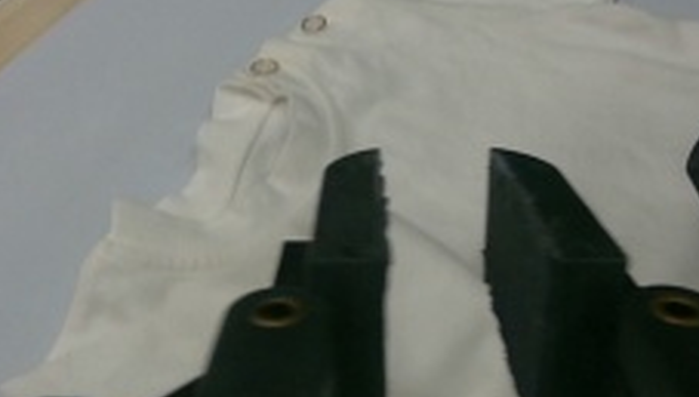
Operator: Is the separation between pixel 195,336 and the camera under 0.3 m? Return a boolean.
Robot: True
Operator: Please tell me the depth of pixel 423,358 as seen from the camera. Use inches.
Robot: About 8.1 in from the camera.
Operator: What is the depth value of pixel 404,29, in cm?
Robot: Somewhere near 30.2 cm.
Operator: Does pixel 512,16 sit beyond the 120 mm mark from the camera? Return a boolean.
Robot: True
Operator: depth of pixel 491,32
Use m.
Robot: Around 0.293 m.
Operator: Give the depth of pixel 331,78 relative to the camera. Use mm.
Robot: It's roughly 286 mm from the lens.
